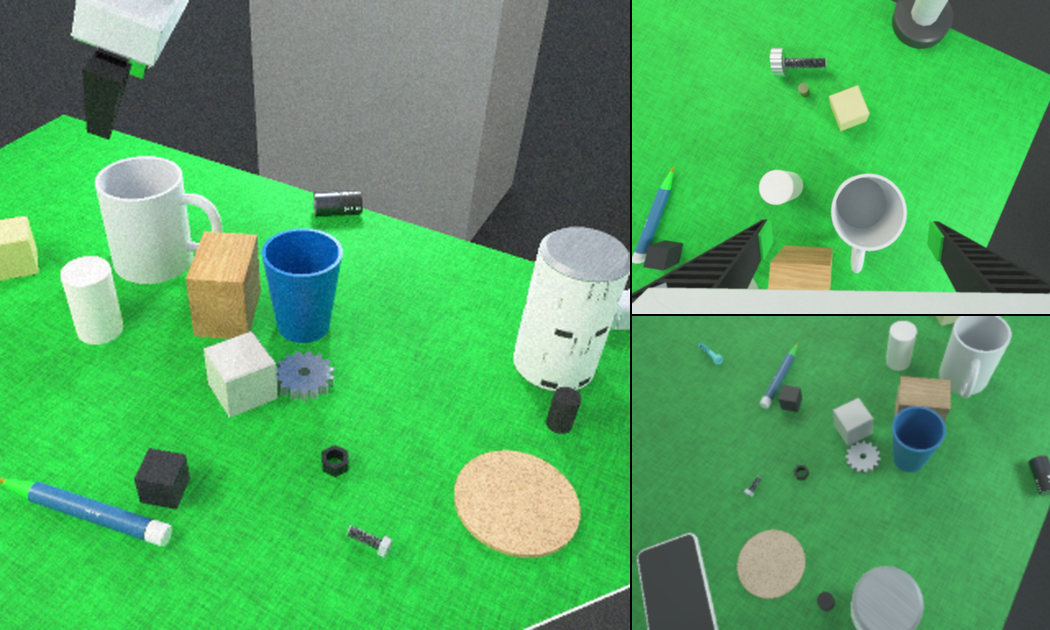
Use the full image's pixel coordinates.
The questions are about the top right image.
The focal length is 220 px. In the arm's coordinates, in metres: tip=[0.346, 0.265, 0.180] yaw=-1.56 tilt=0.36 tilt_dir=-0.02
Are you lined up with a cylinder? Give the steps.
Cylinder: pixel (780, 186)
Where the gripper would land: (845, 203)
Offset right in the image ≈ -0.078 m
Offset up in the image ≈ 0.026 m
Image right, in the arm's axes = (cos(yaw), sin(yaw)) = (cos(-1.56), sin(-1.56)) = (0.011, -1.000)
Image up, in the arm's axes = (-sin(yaw), cos(yaw)) = (1.000, 0.011)
Move = offset right * image right + offset up * image up = -0.078 * (0.011, -1.000) + 0.026 * (1.000, 0.011) = (0.025, 0.078) m
Goal = tip + move = (0.346, 0.265) + (0.025, 0.078) = (0.371, 0.343) m
Distance to move = sqrt(0.025^2 + 0.078^2) = 0.082 m
Lined up (within 0.02 m)? 0.082 >= 0.02, so no
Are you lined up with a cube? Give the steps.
Cube: pixel (849, 108)
Where the gripper would land: (845, 203)
Offset right in the image ≈ 0.002 m
Offset up in the image ≈ 0.130 m
Image right, in the arm's axes = (cos(yaw), sin(yaw)) = (cos(-1.56), sin(-1.56)) = (0.011, -1.000)
Image up, in the arm's axes = (-sin(yaw), cos(yaw)) = (1.000, 0.011)
Move = offset right * image right + offset up * image up = 0.002 * (0.011, -1.000) + 0.130 * (1.000, 0.011) = (0.130, -0.001) m
Goal = tip + move = (0.346, 0.265) + (0.130, -0.001) = (0.476, 0.264) m
Distance to move = sqrt(0.130^2 + (-0.001)^2) = 0.130 m
Lined up (within 0.02 m)? 0.130 >= 0.02, so no
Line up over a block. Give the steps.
Block: pixel (801, 269)
Where the gripper would land: (845, 203)
Offset right in the image ≈ -0.051 m
Offset up in the image ≈ -0.067 m
Image right, in the arm's axes = (cos(yaw), sin(yaw)) = (cos(-1.56), sin(-1.56)) = (0.011, -1.000)
Image up, in the arm's axes = (-sin(yaw), cos(yaw)) = (1.000, 0.011)
Move = offset right * image right + offset up * image up = -0.051 * (0.011, -1.000) + (-0.067) * (1.000, 0.011) = (-0.068, 0.050) m
Goal = tip + move = (0.346, 0.265) + (-0.068, 0.050) = (0.278, 0.315) m
Distance to move = sqrt((-0.068)^2 + 0.050^2) = 0.084 m
Lined up before moving (within 0.02 m)? 0.084 >= 0.02, so no
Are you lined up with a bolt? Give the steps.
Bolt: pixel (785, 63)
Where the gripper would land: (845, 203)
Offset right in the image ≈ -0.091 m
Offset up in the image ≈ 0.202 m
Image right, in the arm's axes = (cos(yaw), sin(yaw)) = (cos(-1.56), sin(-1.56)) = (0.011, -1.000)
Image up, in the arm's axes = (-sin(yaw), cos(yaw)) = (1.000, 0.011)
Move = offset right * image right + offset up * image up = -0.091 * (0.011, -1.000) + 0.202 * (1.000, 0.011) = (0.201, 0.093) m
Goal = tip + move = (0.346, 0.265) + (0.201, 0.093) = (0.547, 0.358) m
Distance to move = sqrt(0.201^2 + 0.093^2) = 0.221 m
Lined up (within 0.02 m)? 0.221 >= 0.02, so no
